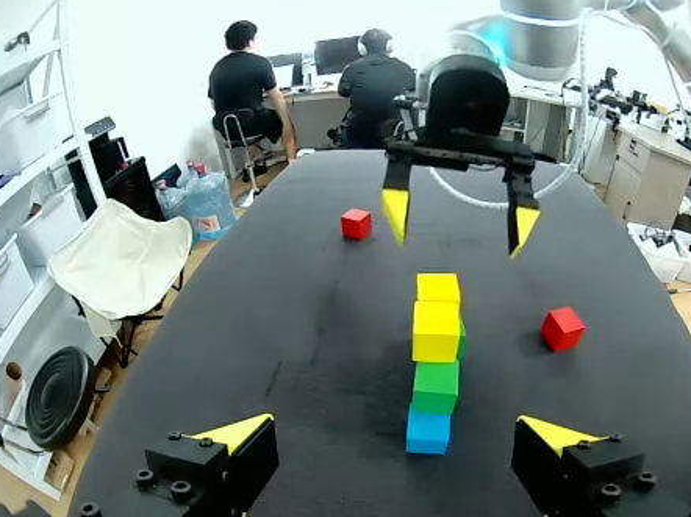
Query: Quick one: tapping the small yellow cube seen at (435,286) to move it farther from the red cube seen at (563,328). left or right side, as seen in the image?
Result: Right.
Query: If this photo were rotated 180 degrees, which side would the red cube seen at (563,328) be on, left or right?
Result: Left.
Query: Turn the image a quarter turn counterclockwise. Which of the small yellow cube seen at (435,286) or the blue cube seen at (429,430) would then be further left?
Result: The small yellow cube.
